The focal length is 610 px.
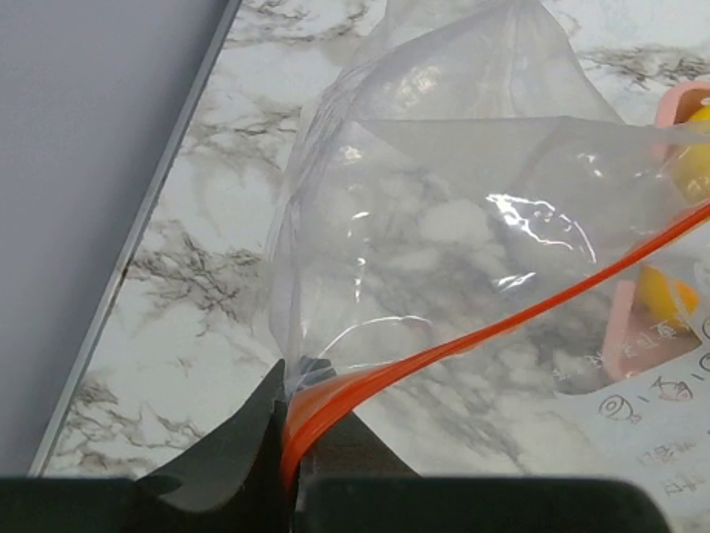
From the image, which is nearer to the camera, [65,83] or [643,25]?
[65,83]

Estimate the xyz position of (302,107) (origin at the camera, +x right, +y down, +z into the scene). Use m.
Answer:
(-0.048, -0.143, 0.549)

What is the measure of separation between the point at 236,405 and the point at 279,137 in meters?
0.24

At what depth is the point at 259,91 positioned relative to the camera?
1.844 feet

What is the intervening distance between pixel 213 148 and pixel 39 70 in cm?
16.0

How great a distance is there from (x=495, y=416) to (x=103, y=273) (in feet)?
1.19

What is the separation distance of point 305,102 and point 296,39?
2.78 inches

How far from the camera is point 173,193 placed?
0.55 m

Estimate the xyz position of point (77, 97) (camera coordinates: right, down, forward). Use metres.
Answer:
(-0.219, -0.133, 0.472)

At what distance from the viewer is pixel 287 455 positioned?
0.09 metres

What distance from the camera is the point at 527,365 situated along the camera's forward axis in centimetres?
44.8

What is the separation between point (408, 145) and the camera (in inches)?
8.72

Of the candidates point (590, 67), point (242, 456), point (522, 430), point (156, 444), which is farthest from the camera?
point (590, 67)

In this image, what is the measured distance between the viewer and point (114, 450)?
0.48 metres

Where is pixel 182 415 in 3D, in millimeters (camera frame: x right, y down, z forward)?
(-140, 121, 480)

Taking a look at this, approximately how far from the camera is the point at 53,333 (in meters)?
0.51

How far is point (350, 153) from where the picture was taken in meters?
0.23

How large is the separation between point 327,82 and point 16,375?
14.47 inches

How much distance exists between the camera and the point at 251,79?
0.57 metres

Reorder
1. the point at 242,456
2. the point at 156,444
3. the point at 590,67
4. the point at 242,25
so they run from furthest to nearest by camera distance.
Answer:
the point at 242,25, the point at 590,67, the point at 156,444, the point at 242,456

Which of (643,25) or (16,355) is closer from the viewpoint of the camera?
(16,355)

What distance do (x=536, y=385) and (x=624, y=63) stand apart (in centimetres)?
27.6

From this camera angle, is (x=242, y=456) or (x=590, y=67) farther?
(x=590, y=67)
